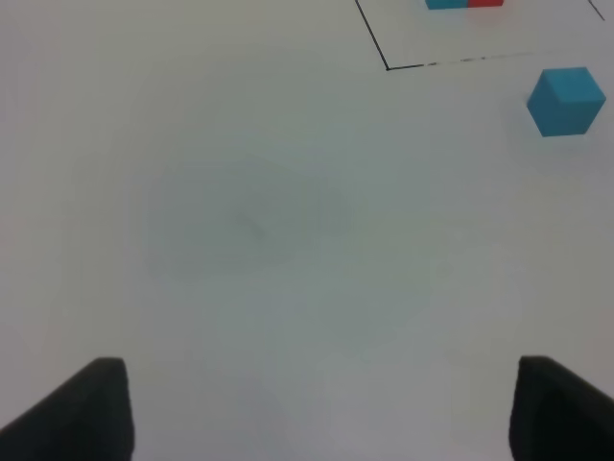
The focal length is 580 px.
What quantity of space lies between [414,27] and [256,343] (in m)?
0.377

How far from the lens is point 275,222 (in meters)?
0.423

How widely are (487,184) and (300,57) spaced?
0.210 m

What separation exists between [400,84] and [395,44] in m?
0.058

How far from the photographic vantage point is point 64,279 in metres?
0.381

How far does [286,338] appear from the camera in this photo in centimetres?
36.8

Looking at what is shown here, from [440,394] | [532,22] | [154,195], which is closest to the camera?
[440,394]

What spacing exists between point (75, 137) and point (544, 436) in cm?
43.1

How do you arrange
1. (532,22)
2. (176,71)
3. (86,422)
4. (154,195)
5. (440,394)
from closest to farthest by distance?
(86,422) → (440,394) → (154,195) → (176,71) → (532,22)

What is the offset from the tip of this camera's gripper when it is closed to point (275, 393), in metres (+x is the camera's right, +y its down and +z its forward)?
(-0.025, 0.064, 0.223)

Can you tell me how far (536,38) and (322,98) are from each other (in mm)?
242

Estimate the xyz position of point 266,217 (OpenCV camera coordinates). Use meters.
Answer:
(-0.034, -0.012, 0.426)

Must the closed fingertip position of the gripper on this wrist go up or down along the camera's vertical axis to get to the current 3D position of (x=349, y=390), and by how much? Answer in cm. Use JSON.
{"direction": "down", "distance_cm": 6.4}

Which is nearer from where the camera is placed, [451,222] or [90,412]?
[90,412]

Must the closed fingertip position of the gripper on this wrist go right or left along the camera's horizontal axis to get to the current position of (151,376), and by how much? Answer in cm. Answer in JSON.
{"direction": "left", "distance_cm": 9.9}

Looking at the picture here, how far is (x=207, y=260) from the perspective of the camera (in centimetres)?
39.8

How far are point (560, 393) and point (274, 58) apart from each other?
0.480 m

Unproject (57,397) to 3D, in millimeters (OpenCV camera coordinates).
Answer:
(-43, 28, 100)

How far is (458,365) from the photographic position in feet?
1.204

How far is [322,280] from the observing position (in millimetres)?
396

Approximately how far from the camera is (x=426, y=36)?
57.5 centimetres

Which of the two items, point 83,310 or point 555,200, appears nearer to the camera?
point 83,310

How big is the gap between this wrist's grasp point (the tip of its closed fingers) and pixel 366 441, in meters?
0.229

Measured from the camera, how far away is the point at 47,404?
9.7cm

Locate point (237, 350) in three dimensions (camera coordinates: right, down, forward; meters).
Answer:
(-0.046, 0.072, 0.361)

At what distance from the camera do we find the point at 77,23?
1.774ft

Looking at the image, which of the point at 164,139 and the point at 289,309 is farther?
the point at 164,139
